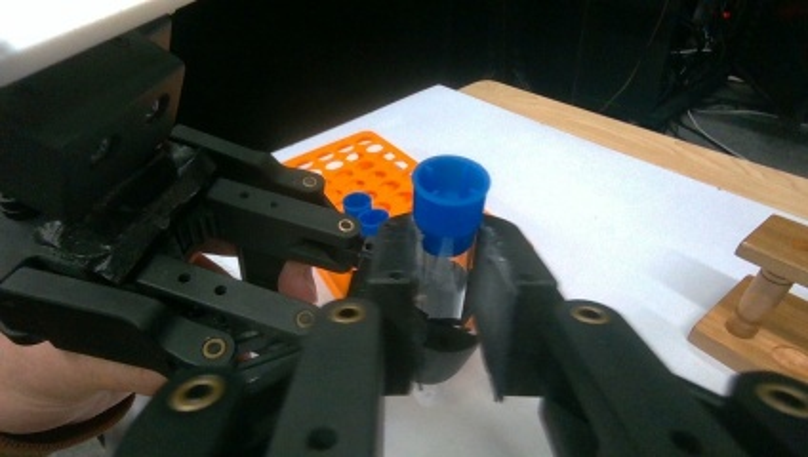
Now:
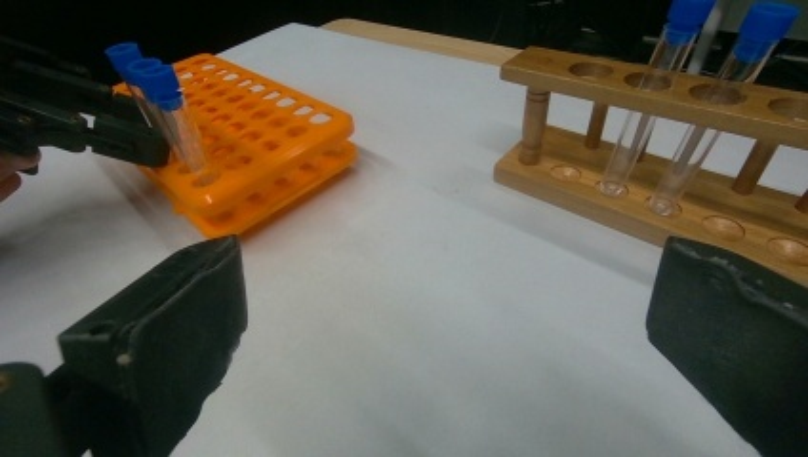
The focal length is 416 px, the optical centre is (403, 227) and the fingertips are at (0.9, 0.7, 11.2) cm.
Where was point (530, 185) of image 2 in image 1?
[741, 363]
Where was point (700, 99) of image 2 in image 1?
out of view
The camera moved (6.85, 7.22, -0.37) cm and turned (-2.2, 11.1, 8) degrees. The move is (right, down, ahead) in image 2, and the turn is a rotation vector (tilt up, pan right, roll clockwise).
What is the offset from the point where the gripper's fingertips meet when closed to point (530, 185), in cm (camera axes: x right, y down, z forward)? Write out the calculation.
Same point in image 1: (741, 363)
Lens distortion: small
Corrected for the turn = (741, 363) rotated by (2.2, -11.1, -8) degrees = (634, 293)
Parallax in y = 293 - 185 = 108 px
Pixels from centre = 293 - 227 = 66 px
Depth = (focal length · move down - pixels from centre · move ahead) / parallax = (416 · 7.22 - 66 · (-0.37)) / 108 = (3003.52 - (-24.42)) / 108 = 3027.94 / 108 = 28.0 cm
Right of the camera = (x - centre x) · depth / focal length = (530 - 403) · 28.0 / 416 = 8.5 cm
Down from the camera = (y - centre y) · depth / focal length = (185 - 227) · 28.0 / 416 = -2.8 cm
Offset = (right, down, depth) - fingertips = (8.5, -2.8, 28.0) - (0.9, 0.7, 11.2) = (7.6, -3.5, 16.8) cm
Would closing now pinch that exact spot? no
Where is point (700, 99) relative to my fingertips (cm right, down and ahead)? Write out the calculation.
Same point in image 1: out of view, so can't triangulate
Depth ≈ 20.3 cm
Right of the camera ≈ 14.7 cm
Down from the camera ≈ -6.3 cm
Offset = (right, down, depth) - fingertips = (14.7, -6.3, 20.3) - (0.9, 0.7, 11.2) = (13.8, -7.0, 9.1) cm
Would closing now pinch that exact spot? no
